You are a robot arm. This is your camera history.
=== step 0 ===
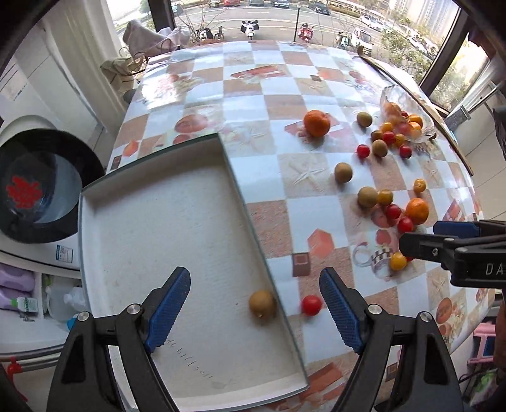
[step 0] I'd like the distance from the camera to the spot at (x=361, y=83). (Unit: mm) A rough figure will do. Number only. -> 309
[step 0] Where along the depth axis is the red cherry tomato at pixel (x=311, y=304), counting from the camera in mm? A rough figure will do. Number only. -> 169
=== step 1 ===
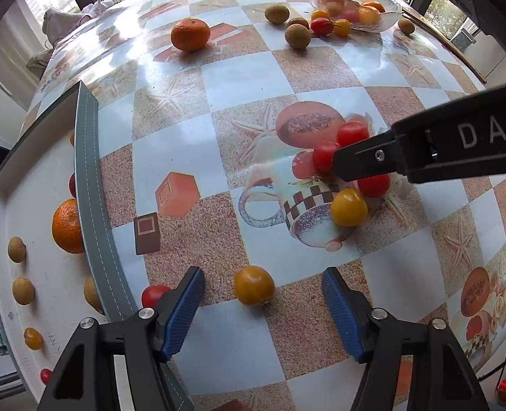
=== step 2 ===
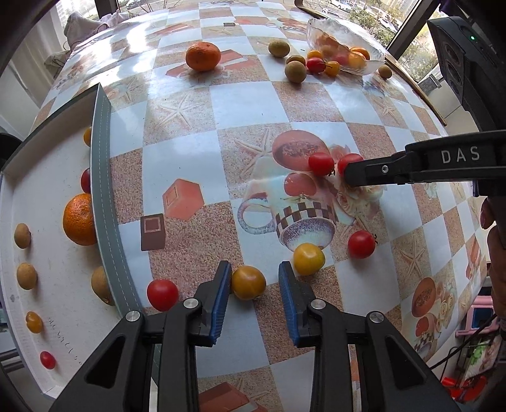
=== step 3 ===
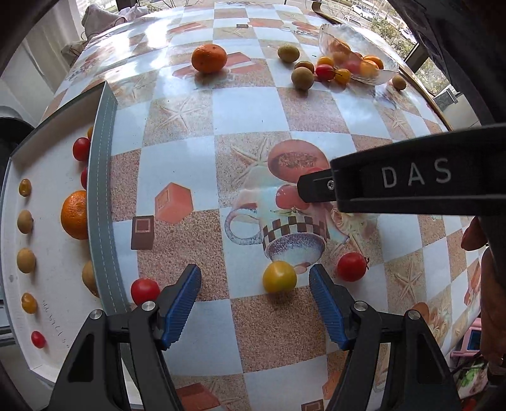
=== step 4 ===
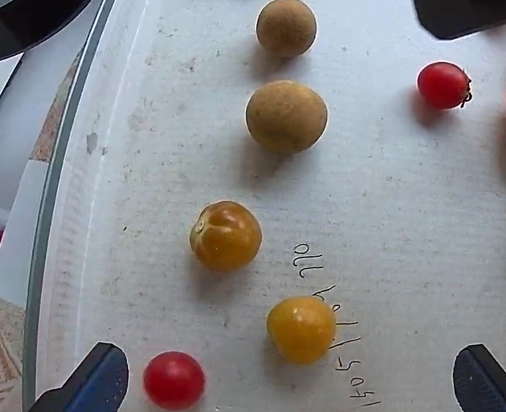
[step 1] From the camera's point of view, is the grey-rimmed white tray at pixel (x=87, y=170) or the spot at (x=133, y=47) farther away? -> spot at (x=133, y=47)
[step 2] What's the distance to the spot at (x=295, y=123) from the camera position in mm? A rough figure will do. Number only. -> 161
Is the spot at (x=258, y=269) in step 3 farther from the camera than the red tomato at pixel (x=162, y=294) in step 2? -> Yes
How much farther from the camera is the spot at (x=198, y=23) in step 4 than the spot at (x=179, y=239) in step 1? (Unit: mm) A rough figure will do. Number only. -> 45
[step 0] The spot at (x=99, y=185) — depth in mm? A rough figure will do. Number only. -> 198
